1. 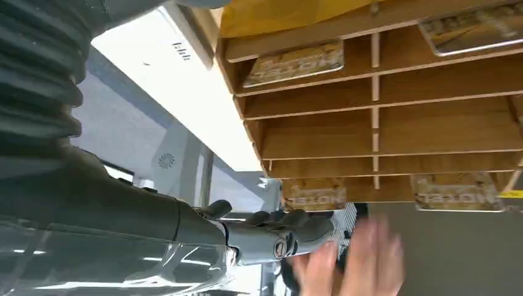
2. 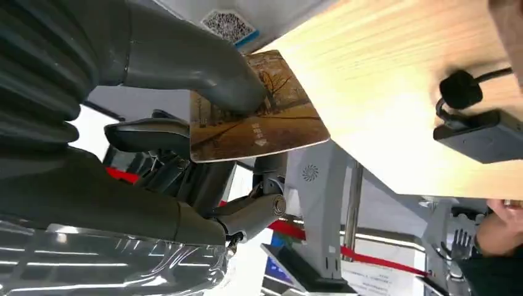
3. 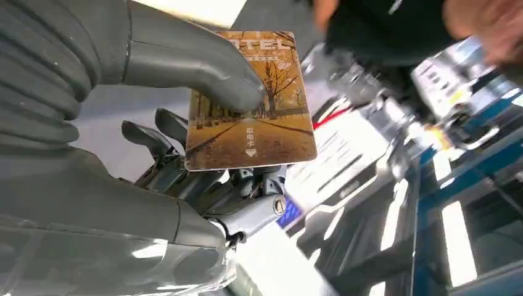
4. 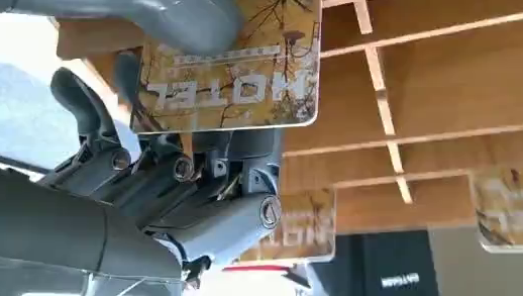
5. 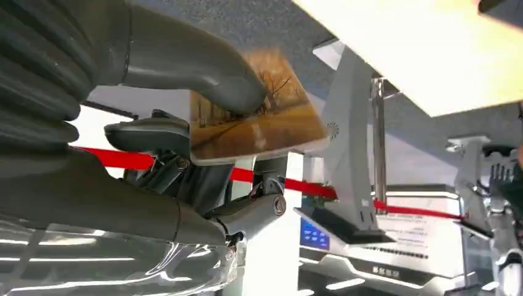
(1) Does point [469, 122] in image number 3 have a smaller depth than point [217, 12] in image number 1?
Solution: No.
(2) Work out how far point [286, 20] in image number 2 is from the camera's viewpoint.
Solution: 14.0 cm.
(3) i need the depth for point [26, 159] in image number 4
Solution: 322.9 cm.
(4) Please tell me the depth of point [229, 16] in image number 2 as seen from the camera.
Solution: 14.4 cm.
